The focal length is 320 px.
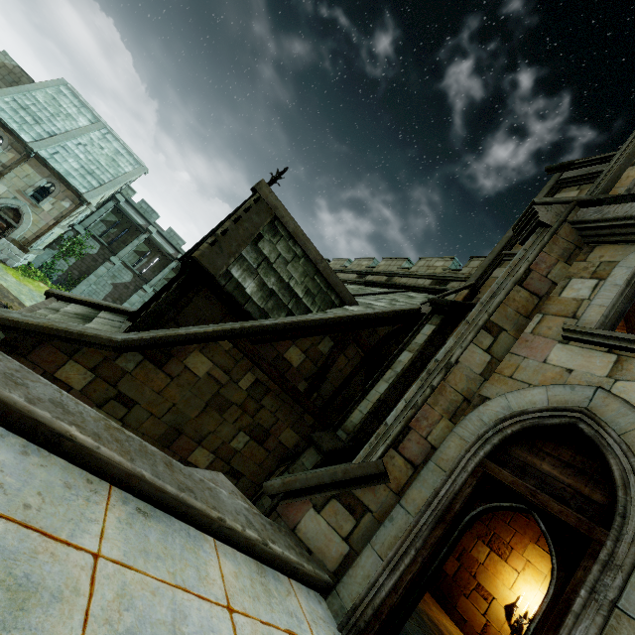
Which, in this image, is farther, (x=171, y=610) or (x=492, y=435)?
(x=492, y=435)

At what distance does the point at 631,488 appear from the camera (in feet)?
10.6

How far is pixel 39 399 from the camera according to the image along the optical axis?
2.73 metres

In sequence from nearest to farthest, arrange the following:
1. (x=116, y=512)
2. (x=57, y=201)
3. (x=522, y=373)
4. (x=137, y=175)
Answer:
(x=116, y=512)
(x=522, y=373)
(x=57, y=201)
(x=137, y=175)

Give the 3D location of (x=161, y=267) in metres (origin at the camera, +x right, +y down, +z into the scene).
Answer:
(-16.09, -5.16, 32.69)

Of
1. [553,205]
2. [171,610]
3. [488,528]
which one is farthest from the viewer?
[488,528]

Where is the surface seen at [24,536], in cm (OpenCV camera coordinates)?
(-180, 134, 195)

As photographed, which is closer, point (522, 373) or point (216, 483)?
point (216, 483)

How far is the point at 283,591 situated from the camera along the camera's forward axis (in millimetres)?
3678

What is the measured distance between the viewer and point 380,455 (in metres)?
4.81

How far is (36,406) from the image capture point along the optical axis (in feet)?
8.60

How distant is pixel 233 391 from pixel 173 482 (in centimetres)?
467

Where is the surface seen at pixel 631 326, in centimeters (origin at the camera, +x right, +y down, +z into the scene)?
(803, 24, 812)

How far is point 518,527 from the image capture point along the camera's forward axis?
938 cm

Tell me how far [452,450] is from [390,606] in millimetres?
2052

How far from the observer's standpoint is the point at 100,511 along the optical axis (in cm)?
257

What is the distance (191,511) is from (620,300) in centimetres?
643

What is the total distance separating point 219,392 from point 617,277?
315 inches

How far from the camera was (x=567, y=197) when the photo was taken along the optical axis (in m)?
6.16

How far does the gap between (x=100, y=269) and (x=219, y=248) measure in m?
28.4

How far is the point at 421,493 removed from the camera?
176 inches

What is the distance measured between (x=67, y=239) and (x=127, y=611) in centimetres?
3478

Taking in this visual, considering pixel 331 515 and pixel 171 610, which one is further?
pixel 331 515
